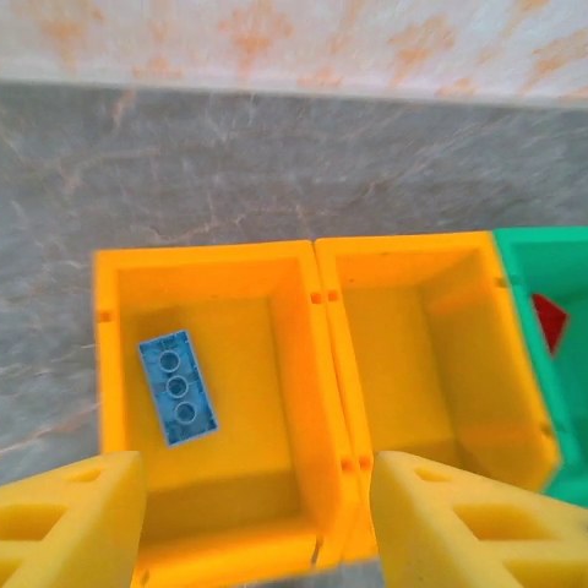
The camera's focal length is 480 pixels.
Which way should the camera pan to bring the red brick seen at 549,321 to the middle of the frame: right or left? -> Right
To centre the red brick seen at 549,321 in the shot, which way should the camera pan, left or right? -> Right
